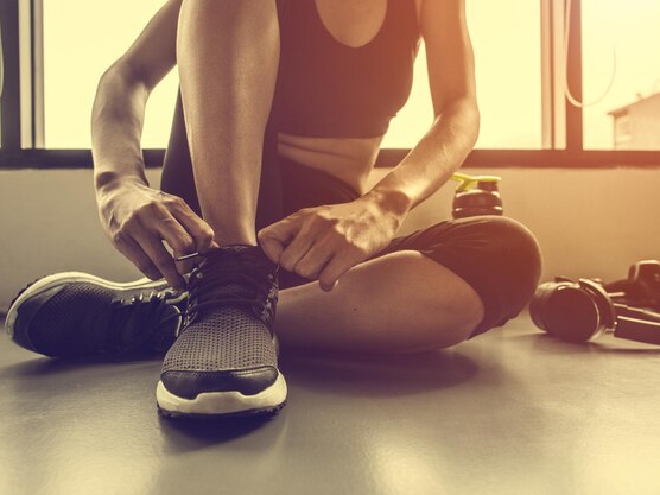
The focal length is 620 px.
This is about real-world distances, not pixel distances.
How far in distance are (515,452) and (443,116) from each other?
1.86 feet

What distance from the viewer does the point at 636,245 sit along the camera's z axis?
6.14ft

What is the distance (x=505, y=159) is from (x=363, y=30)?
986 mm

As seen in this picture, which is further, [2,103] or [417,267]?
[2,103]

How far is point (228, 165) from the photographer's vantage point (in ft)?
2.43

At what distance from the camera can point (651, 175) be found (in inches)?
74.0

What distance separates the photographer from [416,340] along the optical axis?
3.10 feet

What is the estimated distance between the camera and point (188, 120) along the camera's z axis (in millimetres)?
798

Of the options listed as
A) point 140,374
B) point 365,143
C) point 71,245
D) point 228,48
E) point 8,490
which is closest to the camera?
point 8,490

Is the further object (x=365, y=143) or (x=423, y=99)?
(x=423, y=99)

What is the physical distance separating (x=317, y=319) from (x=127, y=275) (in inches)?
35.9

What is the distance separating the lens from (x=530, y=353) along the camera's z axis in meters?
1.06

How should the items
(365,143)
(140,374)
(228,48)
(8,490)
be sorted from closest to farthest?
(8,490) → (228,48) → (140,374) → (365,143)

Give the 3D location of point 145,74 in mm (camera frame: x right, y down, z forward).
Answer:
(-308, -290, 1034)

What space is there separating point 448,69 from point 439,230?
280 millimetres

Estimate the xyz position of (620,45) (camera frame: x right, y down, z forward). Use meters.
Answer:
(0.93, -0.64, 1.95)

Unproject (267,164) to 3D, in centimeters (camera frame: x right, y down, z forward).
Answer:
(-9, -12, 86)

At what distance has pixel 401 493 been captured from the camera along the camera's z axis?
47cm

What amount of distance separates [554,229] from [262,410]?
143 centimetres

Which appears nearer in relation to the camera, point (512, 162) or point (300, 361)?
point (300, 361)

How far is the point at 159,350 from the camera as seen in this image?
1.03 meters

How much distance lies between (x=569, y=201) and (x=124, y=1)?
1434 millimetres

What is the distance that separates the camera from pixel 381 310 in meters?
0.90
